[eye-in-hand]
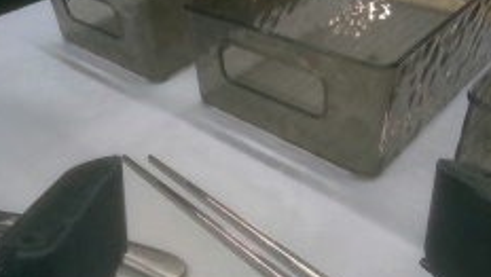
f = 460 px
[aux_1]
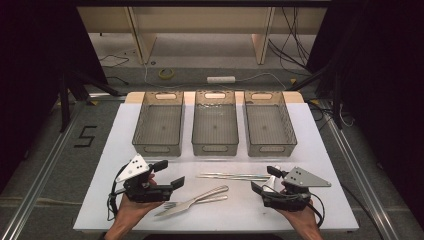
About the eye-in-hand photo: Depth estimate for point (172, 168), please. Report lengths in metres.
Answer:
0.294
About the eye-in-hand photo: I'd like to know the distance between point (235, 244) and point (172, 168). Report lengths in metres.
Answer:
0.077
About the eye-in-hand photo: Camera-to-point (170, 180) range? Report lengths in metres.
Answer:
0.285
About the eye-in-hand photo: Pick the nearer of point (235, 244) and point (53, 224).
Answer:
point (53, 224)
